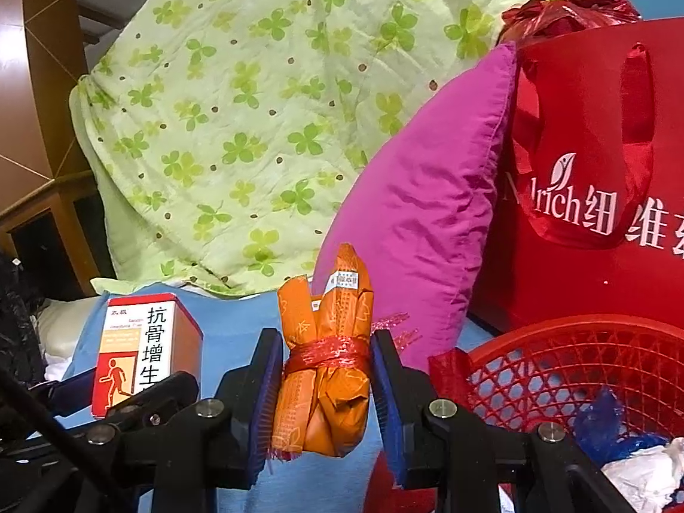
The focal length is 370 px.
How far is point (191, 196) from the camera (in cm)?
101.5
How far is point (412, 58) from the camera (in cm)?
62.7
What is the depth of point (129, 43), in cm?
99.8
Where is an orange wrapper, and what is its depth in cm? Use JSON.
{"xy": [323, 398], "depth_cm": 10.3}
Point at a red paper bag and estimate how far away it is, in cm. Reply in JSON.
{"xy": [589, 158], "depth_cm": 24.0}
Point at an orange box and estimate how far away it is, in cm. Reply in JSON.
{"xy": [150, 338], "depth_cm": 18.3}
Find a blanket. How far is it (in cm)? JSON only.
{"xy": [233, 115], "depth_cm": 101.8}
